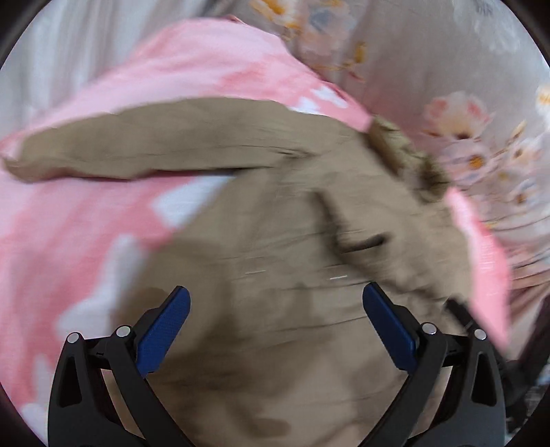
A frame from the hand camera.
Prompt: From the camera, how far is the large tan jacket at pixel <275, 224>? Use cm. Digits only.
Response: 19.1

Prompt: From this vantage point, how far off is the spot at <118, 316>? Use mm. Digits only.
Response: 105

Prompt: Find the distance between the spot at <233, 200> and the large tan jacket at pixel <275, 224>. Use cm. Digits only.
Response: 4.4

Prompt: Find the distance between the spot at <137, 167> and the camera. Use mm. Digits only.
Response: 168

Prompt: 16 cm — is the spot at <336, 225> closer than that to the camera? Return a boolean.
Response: false

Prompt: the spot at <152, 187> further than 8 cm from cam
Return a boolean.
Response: true

